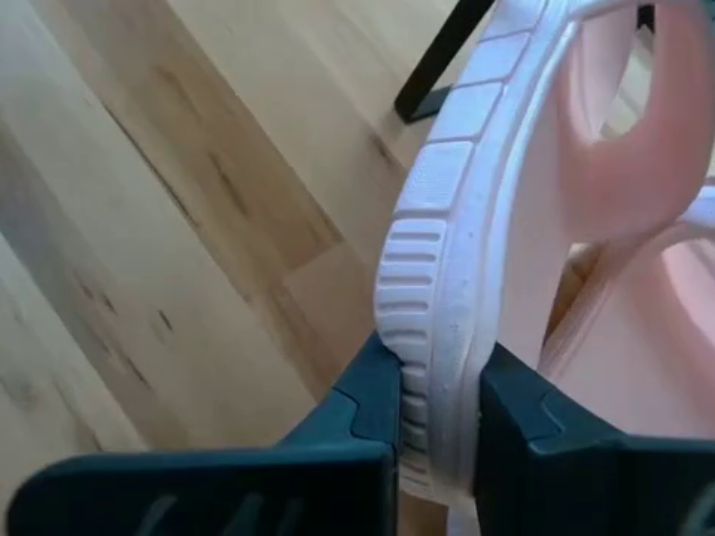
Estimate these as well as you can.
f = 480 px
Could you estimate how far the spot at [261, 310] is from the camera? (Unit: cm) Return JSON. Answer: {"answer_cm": 15.4}
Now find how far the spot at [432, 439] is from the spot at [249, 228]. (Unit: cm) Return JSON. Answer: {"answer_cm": 10.4}
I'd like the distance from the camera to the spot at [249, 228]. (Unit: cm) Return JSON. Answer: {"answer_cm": 16.4}
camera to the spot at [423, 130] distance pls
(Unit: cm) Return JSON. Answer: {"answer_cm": 21.5}
